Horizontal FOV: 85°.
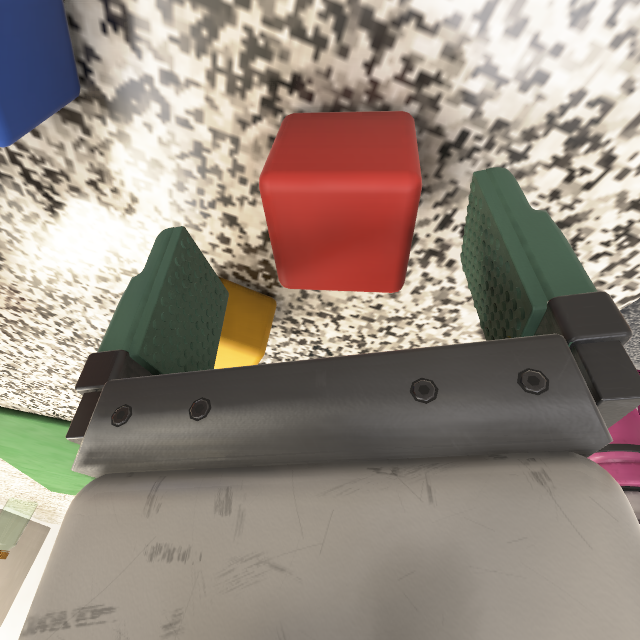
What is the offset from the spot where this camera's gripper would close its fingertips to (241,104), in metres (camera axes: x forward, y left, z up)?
(0.006, 0.033, 0.054)

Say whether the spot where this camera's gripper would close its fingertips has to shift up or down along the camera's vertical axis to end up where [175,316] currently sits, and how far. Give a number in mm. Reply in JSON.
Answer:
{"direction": "down", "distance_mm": 27}

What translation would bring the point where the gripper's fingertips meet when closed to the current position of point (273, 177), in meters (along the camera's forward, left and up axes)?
(-0.024, 0.017, 0.014)

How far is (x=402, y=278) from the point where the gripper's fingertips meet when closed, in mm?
30

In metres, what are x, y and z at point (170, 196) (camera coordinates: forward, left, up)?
(0.171, 0.073, 0.060)

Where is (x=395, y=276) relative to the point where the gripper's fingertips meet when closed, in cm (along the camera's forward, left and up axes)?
(-0.1, -2.4, -1.2)

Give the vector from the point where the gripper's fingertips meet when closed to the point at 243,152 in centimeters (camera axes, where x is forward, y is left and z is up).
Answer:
(2.1, 3.6, 4.3)

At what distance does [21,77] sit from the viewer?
0.346 feet

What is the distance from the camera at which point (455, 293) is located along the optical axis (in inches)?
7.90

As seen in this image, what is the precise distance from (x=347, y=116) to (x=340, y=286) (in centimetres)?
6.1

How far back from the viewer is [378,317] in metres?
0.225

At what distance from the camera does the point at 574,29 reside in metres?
0.107

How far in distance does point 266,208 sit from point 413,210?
46 mm

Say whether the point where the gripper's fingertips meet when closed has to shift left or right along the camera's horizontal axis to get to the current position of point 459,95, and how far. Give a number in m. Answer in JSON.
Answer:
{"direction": "right", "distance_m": 0.046}

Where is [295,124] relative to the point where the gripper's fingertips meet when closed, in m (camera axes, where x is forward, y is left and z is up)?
(-0.004, 0.012, 0.041)

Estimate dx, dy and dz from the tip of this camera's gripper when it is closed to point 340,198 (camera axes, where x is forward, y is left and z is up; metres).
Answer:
(-0.023, -0.003, 0.008)

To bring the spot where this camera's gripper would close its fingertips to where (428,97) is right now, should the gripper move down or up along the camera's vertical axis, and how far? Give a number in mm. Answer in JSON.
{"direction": "up", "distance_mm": 52}

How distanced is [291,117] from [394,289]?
0.074 meters

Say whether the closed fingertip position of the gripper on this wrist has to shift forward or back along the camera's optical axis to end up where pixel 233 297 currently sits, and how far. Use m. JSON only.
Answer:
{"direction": "forward", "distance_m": 0.076}

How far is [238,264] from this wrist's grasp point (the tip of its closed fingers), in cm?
8.9
